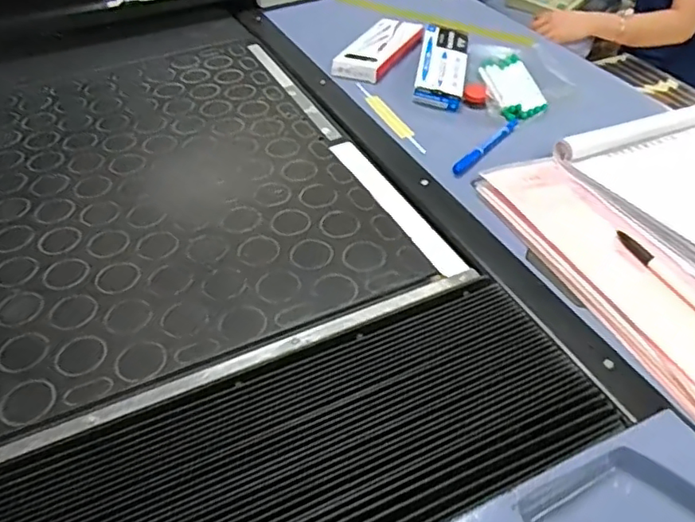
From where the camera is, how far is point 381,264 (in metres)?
0.56

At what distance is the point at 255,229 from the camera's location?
0.60 meters

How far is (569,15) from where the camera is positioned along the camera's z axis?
54.37 inches

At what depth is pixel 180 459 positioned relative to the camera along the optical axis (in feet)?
1.37

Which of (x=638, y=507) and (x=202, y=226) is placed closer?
(x=638, y=507)

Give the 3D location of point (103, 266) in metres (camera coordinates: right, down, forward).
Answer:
(-0.237, 0.006, 0.566)

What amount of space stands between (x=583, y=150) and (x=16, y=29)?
85.2 cm

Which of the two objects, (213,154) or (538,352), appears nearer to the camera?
(538,352)

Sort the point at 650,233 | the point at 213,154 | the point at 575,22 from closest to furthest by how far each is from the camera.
the point at 650,233 → the point at 213,154 → the point at 575,22

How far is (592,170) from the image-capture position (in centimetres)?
63.8

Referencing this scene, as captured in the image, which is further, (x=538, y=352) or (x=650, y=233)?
(x=650, y=233)

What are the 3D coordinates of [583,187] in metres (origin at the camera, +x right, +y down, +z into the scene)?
(0.249, -0.078, 0.620)

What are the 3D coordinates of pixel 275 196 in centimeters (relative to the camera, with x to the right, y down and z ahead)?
(-8.0, -7.1, 64.9)

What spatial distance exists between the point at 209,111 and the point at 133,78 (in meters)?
0.18

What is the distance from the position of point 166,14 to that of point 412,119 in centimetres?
53.1

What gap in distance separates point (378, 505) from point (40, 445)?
24.7 cm

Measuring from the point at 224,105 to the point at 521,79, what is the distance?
0.43 metres

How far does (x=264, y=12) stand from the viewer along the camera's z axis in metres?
1.07

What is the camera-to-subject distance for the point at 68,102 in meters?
0.81

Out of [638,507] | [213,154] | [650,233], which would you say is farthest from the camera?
[213,154]

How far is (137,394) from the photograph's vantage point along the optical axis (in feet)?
1.49

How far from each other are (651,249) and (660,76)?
45.59 inches

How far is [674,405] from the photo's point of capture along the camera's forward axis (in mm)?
433
